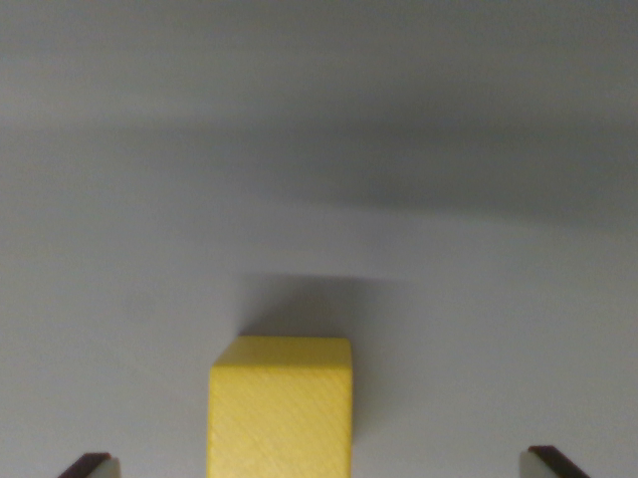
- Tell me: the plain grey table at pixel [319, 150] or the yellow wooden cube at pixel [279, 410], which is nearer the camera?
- the yellow wooden cube
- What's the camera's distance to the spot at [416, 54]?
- around 21.6 cm
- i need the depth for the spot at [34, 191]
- around 22.6 cm
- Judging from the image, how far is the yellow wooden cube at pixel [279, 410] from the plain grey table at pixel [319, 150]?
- around 9.2 cm
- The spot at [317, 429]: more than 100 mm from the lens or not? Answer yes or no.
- yes
